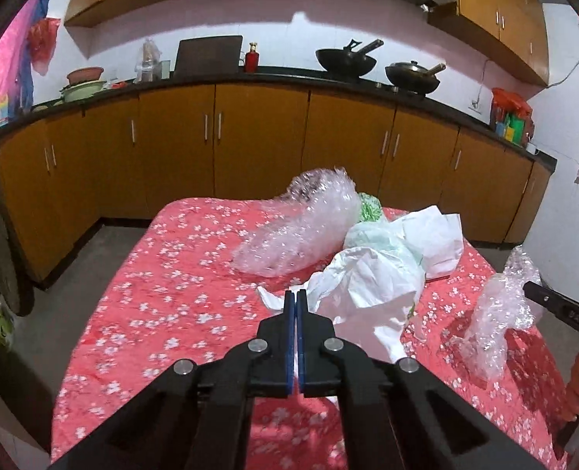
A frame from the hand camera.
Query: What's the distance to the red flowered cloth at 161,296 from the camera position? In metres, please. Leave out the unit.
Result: 0.210
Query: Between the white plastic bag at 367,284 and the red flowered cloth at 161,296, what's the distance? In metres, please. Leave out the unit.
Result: 0.192
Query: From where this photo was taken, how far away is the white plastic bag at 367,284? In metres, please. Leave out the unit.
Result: 0.148
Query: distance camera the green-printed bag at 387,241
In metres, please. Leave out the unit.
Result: 0.199
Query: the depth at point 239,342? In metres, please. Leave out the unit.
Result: 0.180
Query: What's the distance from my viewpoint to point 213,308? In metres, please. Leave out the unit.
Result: 0.208
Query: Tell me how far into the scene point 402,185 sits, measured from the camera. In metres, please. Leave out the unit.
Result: 1.040
